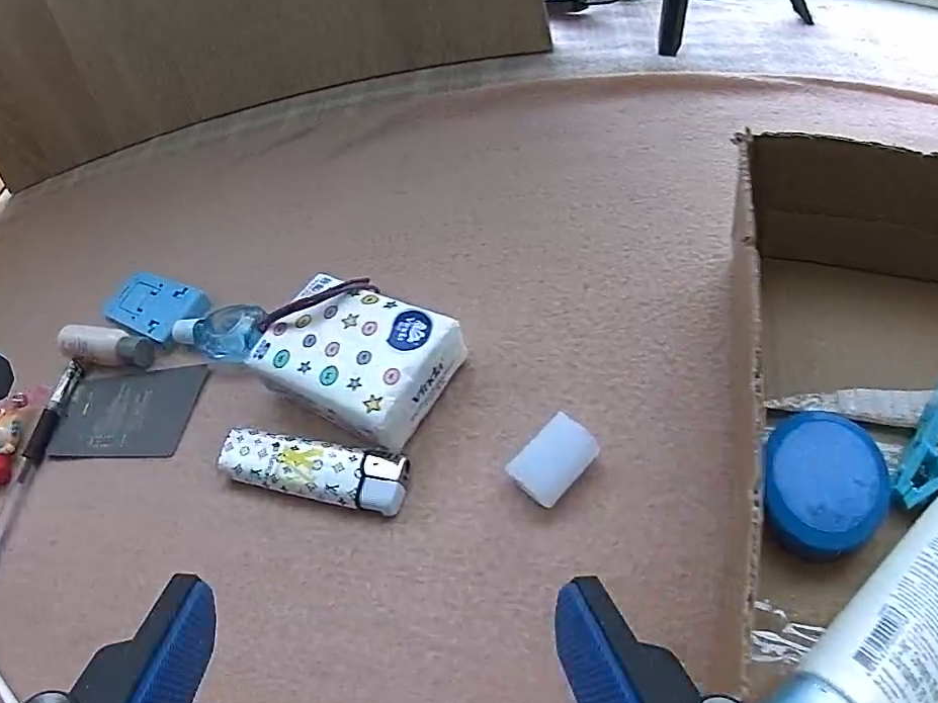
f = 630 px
**If you set aside whichever of the patterned lighter at pixel (315, 470) and the blue round lid at pixel (826, 486) is farther from the camera, is the blue round lid at pixel (826, 486) what remains?
(a) no
(b) yes**
b

**Camera's view: is rightward or leftward the way to push the blue round lid at pixel (826, 486) so it ends up touching the white cap at pixel (552, 460)?
(a) rightward
(b) leftward**
b

**If an outpainting tool extended the scene outward past the white cap at pixel (552, 460), away from the tissue pack at pixel (370, 359), which border would grow, left or right?
(a) left
(b) right**
b

**For the quickest grab of the blue round lid at pixel (826, 486), should the gripper parked at the left or right edge of the picture be used?
(a) right
(b) left**
a

